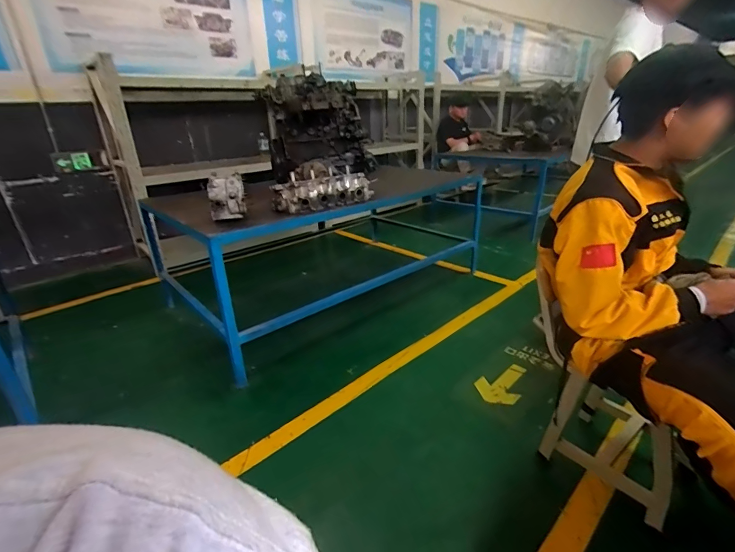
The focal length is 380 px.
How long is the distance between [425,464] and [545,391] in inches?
26.23

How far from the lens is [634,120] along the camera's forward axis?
913mm

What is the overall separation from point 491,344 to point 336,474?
105.7 centimetres

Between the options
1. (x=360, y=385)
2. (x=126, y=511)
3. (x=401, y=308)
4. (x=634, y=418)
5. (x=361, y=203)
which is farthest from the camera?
(x=401, y=308)

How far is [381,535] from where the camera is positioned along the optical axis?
1132 millimetres

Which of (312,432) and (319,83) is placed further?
(319,83)

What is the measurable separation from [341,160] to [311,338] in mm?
1064

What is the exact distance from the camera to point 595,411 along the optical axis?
4.755ft

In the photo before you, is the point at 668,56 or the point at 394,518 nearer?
the point at 668,56

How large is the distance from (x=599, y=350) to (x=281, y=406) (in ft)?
4.699

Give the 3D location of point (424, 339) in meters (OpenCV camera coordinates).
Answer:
(0.308, 0.341, 2.041)

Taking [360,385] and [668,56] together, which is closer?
[668,56]

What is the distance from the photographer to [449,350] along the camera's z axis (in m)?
1.955

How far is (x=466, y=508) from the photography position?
3.888 ft

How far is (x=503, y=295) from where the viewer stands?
8.252ft

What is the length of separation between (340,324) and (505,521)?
54.40 inches

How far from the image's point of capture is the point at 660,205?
852 mm

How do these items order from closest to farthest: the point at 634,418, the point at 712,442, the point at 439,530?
the point at 712,442
the point at 439,530
the point at 634,418

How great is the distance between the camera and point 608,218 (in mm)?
813

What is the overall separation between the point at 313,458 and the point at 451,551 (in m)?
0.548

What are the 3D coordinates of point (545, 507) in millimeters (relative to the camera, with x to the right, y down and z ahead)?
(559, 727, 1186)

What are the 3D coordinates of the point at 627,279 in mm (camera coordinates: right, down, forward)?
(610, 7, 887)

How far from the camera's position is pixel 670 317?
2.768 feet
